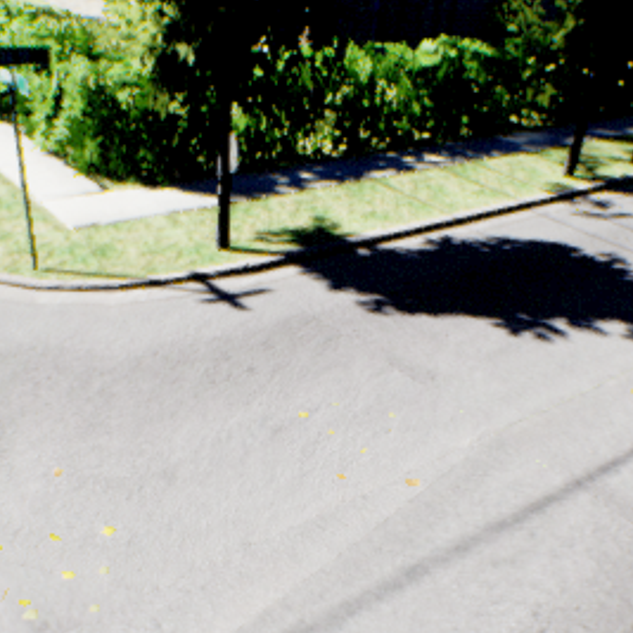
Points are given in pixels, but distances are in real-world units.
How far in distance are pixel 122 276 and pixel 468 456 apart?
16.7 ft

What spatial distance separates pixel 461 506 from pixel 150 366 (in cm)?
366

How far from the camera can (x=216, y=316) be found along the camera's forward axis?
30.9 ft

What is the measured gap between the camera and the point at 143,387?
783 centimetres

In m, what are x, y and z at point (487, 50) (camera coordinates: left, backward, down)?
(-3.58, -17.64, -5.35)

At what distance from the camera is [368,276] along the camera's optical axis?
11.0 m

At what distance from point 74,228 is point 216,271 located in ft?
7.65

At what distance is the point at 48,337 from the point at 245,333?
222cm

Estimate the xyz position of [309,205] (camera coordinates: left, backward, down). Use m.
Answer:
(0.13, -12.97, -1.67)

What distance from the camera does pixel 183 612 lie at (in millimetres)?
5202

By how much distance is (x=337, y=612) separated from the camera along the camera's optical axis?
17.5 feet

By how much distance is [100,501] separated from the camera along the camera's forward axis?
6204 millimetres

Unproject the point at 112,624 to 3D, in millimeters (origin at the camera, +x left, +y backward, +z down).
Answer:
(1458, -5047, 2194)

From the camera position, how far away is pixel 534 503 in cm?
676

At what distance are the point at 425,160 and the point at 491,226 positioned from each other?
3.17 metres

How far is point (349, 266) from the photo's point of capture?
11211 millimetres

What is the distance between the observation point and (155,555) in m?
5.69

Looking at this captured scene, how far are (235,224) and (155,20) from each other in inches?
132
